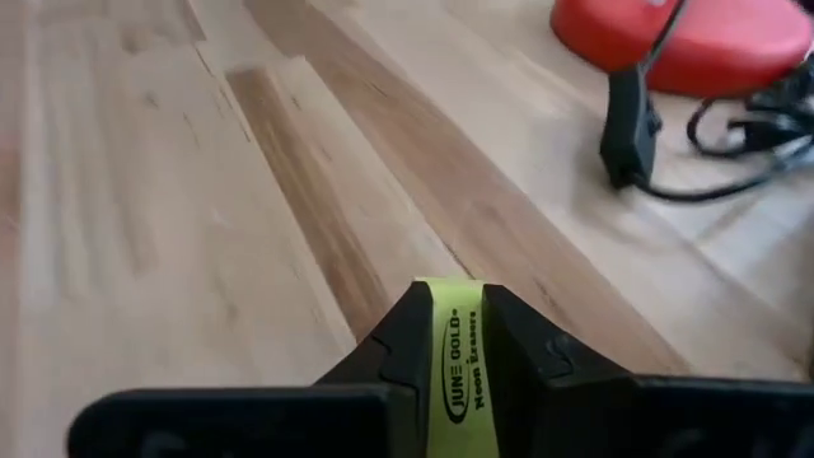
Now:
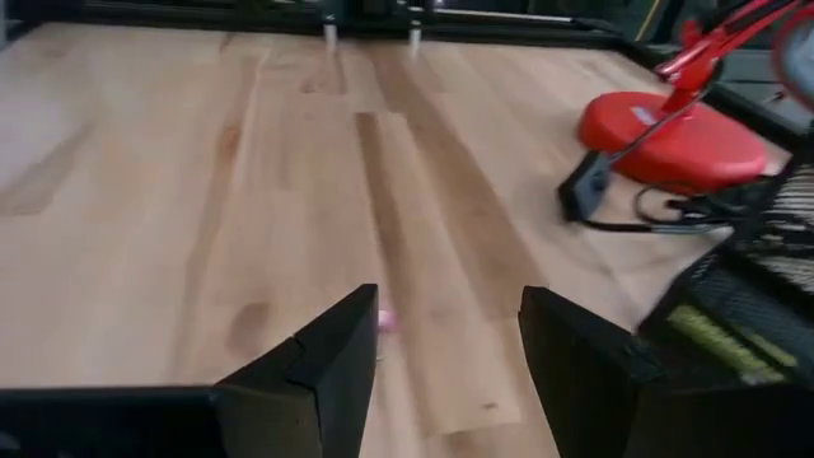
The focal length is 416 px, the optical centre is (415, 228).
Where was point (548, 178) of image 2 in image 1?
[557, 123]
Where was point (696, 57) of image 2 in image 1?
out of view
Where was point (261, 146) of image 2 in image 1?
[72, 182]
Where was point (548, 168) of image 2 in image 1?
[549, 104]
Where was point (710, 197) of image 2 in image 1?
[780, 102]
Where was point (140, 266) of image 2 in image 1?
out of view
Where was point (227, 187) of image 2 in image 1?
[14, 302]
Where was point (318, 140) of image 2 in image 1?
[179, 141]
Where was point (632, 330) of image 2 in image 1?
[798, 371]
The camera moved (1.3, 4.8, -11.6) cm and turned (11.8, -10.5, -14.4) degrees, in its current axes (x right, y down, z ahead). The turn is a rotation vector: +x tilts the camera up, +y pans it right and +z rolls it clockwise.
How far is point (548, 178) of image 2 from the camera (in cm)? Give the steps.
Same point in image 1: (557, 123)
Lens distortion: small
Corrected for the turn = (557, 123) rotated by (-11.8, 10.5, 14.4) degrees = (657, 256)
Parallax in x = 657 - 548 = 109 px
Pixels from centre = 657 - 415 = 242 px
Depth = (focal length * move right - pixels from centre * move ahead) / parallax = (416 * 1.3 - 242 * (-11.6)) / 109 = (540.8 - (-2807.2)) / 109 = 3348 / 109 = 30.7 cm
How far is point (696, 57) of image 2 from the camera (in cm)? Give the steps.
Same point in image 1: out of view, so can't triangulate
Estimated depth: about 32.6 cm
